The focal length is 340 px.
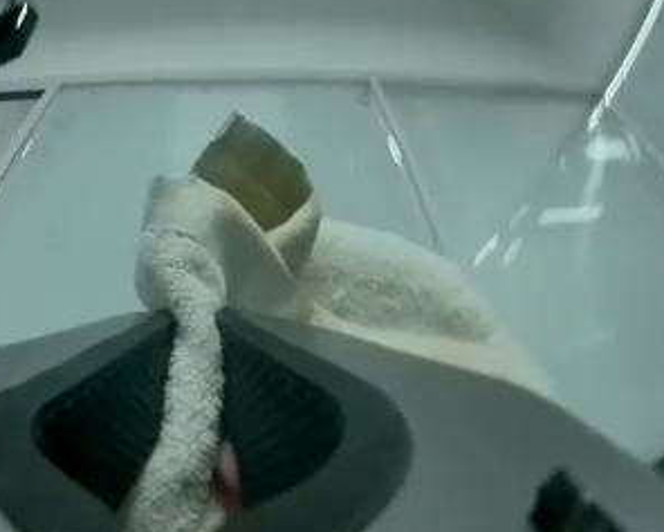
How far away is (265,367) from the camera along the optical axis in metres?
0.09

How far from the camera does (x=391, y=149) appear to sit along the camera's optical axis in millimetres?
1047

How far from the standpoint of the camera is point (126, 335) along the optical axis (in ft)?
0.28

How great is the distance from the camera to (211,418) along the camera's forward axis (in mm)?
108

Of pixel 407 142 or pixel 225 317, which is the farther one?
pixel 407 142

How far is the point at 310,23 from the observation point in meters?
1.26

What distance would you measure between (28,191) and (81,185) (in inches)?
6.53

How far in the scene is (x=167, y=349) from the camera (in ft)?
0.33

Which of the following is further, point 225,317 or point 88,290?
point 88,290

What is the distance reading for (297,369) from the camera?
83mm

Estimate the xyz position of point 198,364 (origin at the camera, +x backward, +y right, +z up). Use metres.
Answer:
(-0.107, -0.040, -0.033)

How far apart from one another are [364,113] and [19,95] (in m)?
1.32

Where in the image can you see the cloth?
[209,245]

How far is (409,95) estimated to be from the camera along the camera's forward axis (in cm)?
119.4

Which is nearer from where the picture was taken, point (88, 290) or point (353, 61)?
point (88, 290)

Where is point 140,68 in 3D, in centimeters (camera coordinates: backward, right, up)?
(-93.7, -66.0, 69.4)

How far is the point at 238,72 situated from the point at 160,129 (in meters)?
0.38

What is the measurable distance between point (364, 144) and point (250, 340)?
1.01 m
